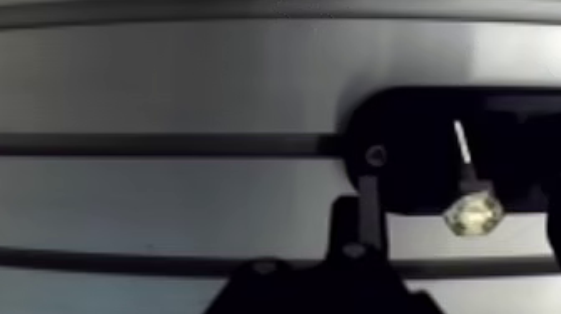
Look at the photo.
camera depth of the point at 109,199: 24 centimetres
viewer distance to the point at 543,254: 24 centimetres
depth of the point at 92,132: 23 centimetres
camera range to the point at 199,12: 22 centimetres
direct distance the point at 181,197–the point at 401,59: 10 centimetres
depth to the point at 401,59: 22 centimetres
